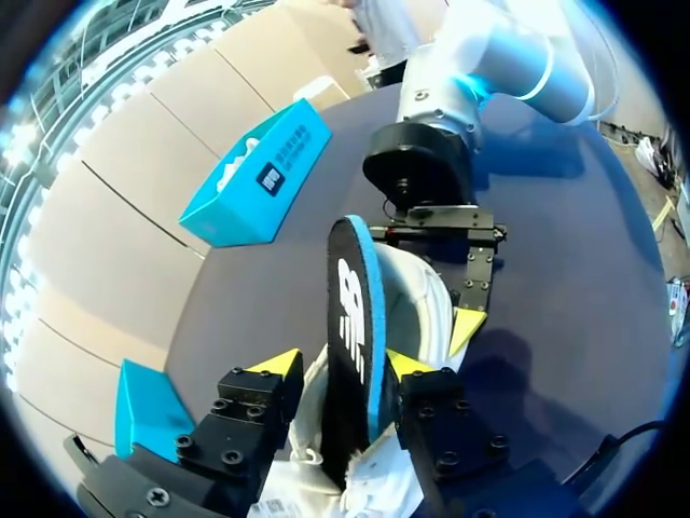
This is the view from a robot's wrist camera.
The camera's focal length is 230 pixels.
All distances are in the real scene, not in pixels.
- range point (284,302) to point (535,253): 32.8cm
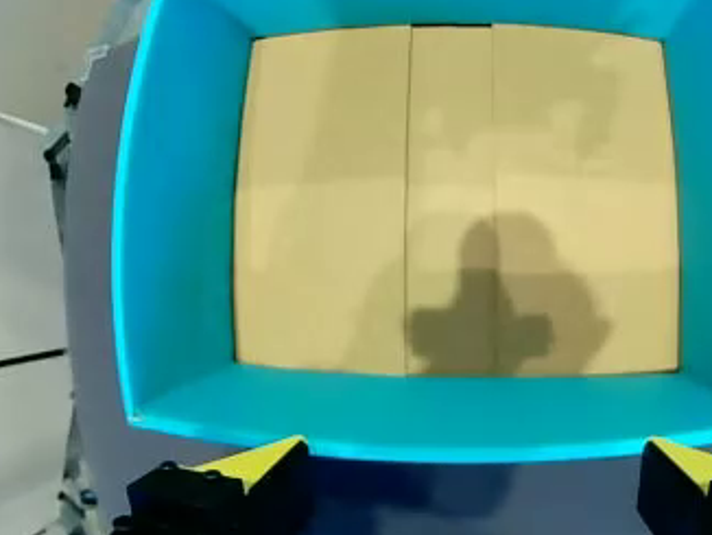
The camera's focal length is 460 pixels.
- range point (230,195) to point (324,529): 29.4cm
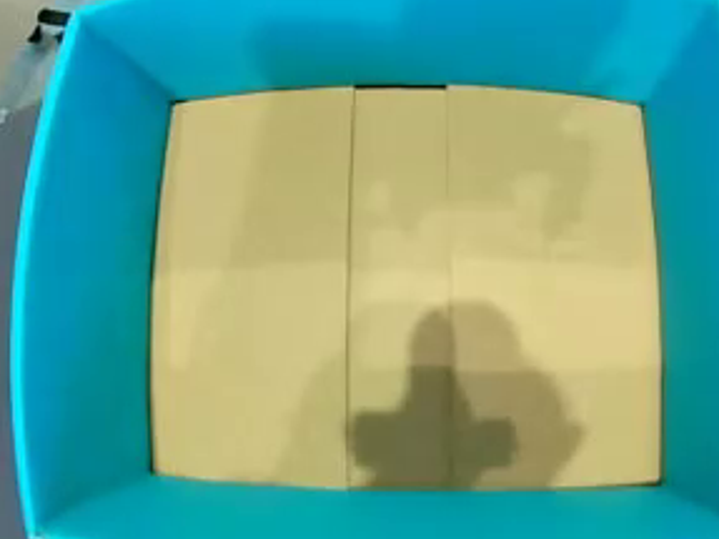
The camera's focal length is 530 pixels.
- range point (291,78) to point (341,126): 5.2cm
